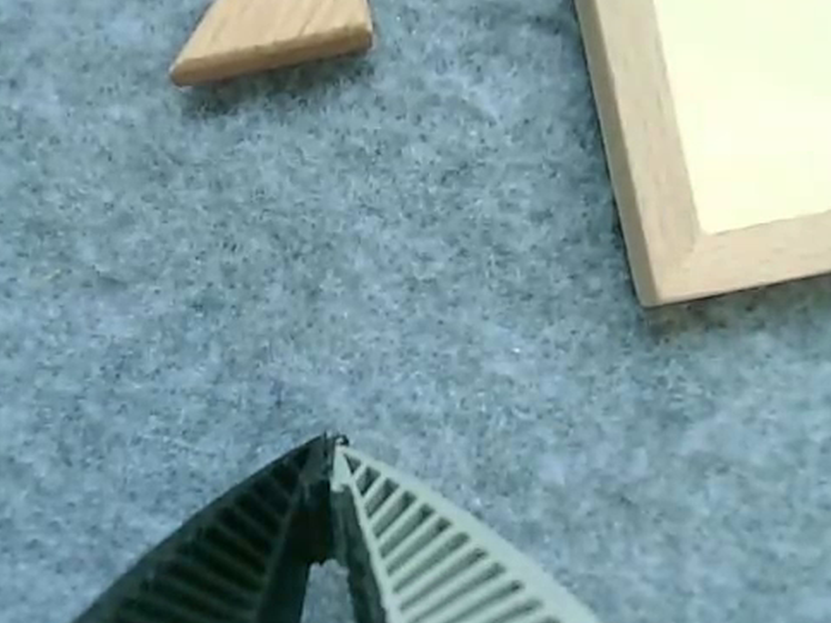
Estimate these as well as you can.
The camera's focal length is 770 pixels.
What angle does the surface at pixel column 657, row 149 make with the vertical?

86 degrees

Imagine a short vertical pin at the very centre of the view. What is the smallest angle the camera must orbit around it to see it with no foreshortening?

85 degrees

